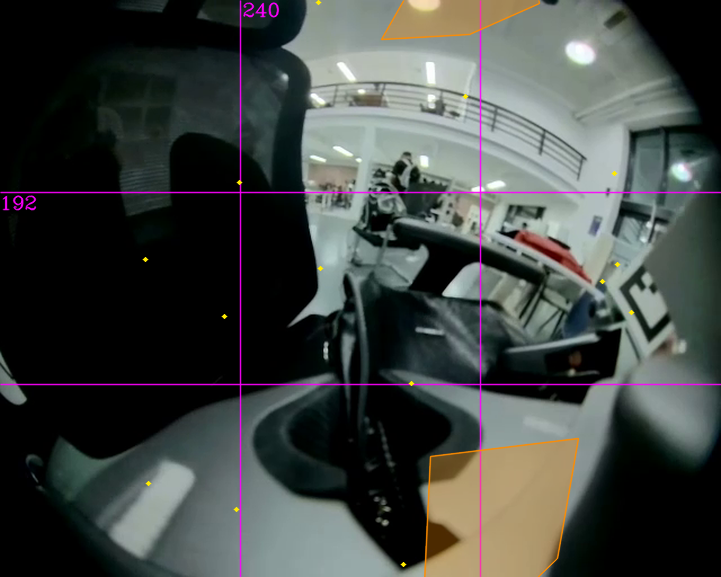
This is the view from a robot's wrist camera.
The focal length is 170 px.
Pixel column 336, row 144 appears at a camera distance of 3.78 meters.
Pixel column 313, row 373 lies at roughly 0.26 meters from the camera.
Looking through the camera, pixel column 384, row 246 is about 1.21 meters away.
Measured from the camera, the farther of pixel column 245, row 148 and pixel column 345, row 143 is pixel column 345, row 143.
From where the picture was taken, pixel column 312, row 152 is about 4.12 meters away.
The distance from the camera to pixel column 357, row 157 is 4.05 meters.
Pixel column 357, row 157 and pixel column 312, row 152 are 1.38 meters apart.
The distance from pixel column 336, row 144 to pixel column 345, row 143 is 0.30 meters.
